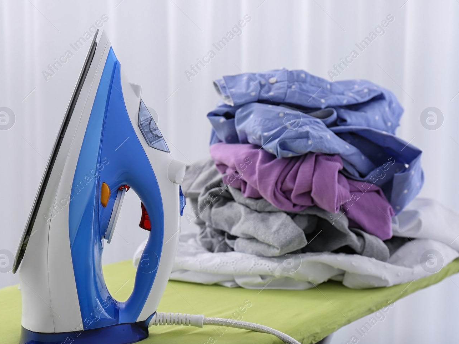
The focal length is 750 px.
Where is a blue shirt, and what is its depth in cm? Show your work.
Position in the image: (322, 130)
Opposite edges: (216, 87), (420, 164)
Apparent size = √((420 − 216)² + (164 − 87)²) = 218 px
Physical size ≈ 27.1 cm
Distance from the camera = focal length × physical size ÷ apparent size = 750 × 27.1 ÷ 218 = 93.2 cm
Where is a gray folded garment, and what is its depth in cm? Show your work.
Position in the image: (268, 223)
Opposite edges: (185, 195), (389, 255)
Apparent size = √((389 − 185)² + (255 − 195)²) = 213 px
Physical size ≈ 25.6 cm
Distance from the camera = focal length × physical size ÷ apparent size = 750 × 25.6 ÷ 213 = 90.1 cm
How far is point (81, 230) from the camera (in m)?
0.664
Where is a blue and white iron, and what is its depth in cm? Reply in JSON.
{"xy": [92, 212], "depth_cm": 66.8}
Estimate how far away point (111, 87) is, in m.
0.679
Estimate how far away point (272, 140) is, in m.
0.889
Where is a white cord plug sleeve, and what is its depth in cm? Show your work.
Position in the image: (177, 319)
Opposite edges: (151, 319), (203, 319)
Apparent size = 203 − 151 = 52 px
Physical size ≈ 4.9 cm
Distance from the camera = focal length × physical size ÷ apparent size = 750 × 4.9 ÷ 52 = 70.7 cm
